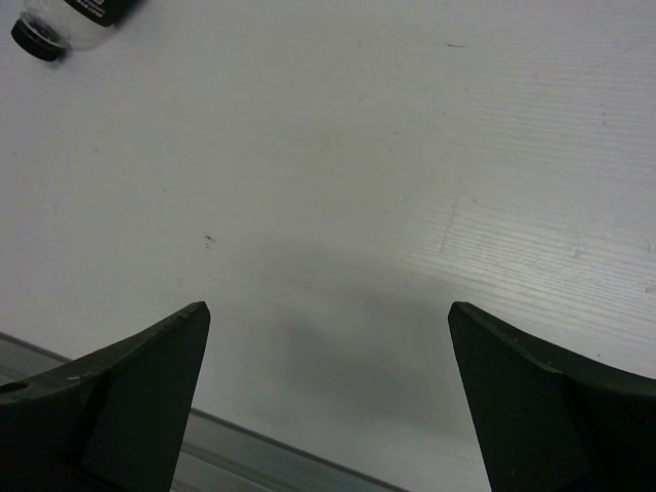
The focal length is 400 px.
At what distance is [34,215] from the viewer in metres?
0.329

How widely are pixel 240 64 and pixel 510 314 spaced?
248 mm

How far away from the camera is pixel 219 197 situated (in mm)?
284

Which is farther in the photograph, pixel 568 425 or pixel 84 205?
pixel 84 205

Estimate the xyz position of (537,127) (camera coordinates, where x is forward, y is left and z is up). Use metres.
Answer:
(0.233, -0.119, 0.071)

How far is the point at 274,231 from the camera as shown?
27.1 centimetres

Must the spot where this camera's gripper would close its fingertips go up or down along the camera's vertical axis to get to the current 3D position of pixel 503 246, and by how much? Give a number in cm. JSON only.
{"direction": "up", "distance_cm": 2.5}

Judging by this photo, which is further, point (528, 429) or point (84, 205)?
point (84, 205)

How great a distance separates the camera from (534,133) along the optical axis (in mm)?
233

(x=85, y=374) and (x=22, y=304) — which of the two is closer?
(x=85, y=374)

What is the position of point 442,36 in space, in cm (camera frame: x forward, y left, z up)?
(25.3, -6.9, 13.4)

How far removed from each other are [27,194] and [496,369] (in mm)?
383

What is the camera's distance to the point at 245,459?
0.862ft

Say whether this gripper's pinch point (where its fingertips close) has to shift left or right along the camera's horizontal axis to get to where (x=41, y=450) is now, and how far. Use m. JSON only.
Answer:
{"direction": "left", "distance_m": 0.046}

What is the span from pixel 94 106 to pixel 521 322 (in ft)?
1.152

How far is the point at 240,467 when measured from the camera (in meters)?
0.263

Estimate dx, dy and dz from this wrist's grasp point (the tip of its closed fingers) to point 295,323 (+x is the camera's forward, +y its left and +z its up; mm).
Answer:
(113, 22, -25)

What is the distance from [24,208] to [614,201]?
428 mm

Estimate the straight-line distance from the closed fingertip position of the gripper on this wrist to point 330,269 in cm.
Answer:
11.0

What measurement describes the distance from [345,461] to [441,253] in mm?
140

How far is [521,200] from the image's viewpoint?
232mm

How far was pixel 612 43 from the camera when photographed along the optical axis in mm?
226

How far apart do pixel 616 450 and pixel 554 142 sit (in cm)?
20.9

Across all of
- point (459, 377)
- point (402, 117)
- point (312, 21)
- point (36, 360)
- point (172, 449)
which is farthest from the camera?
point (36, 360)

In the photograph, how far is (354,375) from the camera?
249 mm

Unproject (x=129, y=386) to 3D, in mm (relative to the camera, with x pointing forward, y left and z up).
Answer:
(93, 47, -32)

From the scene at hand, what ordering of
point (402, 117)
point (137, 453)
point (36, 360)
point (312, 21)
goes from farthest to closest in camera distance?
point (36, 360)
point (312, 21)
point (402, 117)
point (137, 453)
